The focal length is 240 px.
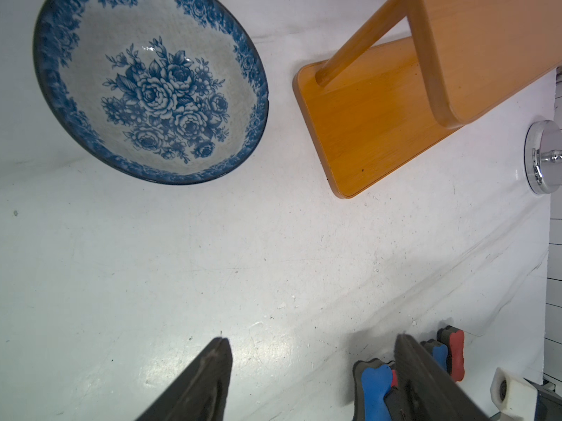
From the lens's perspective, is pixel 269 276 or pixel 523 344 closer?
pixel 269 276

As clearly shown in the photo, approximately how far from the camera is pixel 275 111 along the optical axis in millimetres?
234

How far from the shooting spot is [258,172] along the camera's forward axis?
22.8cm

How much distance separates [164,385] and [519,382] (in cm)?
31.4

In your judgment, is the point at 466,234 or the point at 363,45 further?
the point at 466,234

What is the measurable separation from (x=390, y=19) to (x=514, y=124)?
1.545 feet

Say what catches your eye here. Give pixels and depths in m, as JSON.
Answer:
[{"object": "blue flower bowl", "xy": [150, 91], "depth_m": 0.186}]

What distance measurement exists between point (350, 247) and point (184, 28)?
0.778 feet

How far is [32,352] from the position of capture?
0.562 ft

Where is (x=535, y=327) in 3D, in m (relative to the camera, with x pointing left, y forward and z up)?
(-0.555, 0.457, -0.240)

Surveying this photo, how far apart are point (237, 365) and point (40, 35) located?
242mm

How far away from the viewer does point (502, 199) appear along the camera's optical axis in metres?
0.399

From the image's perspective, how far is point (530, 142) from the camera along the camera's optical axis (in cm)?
42.7

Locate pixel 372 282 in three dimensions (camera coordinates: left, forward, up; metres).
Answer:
(-0.114, 0.281, -0.084)

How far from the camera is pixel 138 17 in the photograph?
16.2 centimetres

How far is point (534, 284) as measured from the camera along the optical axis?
453mm

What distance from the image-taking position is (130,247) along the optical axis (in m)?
0.190

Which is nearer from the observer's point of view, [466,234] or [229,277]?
[229,277]
